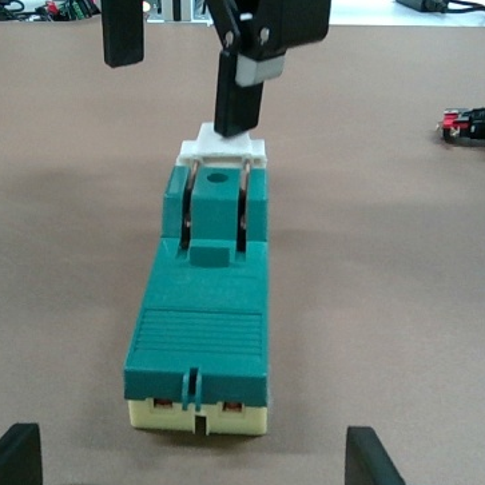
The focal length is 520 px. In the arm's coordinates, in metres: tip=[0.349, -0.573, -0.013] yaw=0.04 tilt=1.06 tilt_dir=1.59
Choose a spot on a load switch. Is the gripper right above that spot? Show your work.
Load switch: at (202, 321)
Going straight down, the gripper lands at: (193, 455)
Offset right in the picture: about 0.002 m
Offset up in the picture: about 0.027 m
Picture right, in the arm's axes = (cos(yaw), sin(yaw)) = (cos(0.04), sin(0.04)) = (0.999, 0.040)
Picture up, in the arm's axes = (-sin(yaw), cos(yaw)) = (-0.040, 0.999)
Move = offset right * picture right + offset up * picture up = 0.002 * (0.999, 0.040) + 0.027 * (-0.040, 0.999) = (0.001, 0.027) m
New position = tip + move = (0.349, -0.573) + (0.001, 0.027) = (0.350, -0.546) m
Distance to move = sqrt(0.001^2 + 0.027^2) = 0.027 m
Lined up (within 0.02 m)? 0.027 >= 0.02, so no
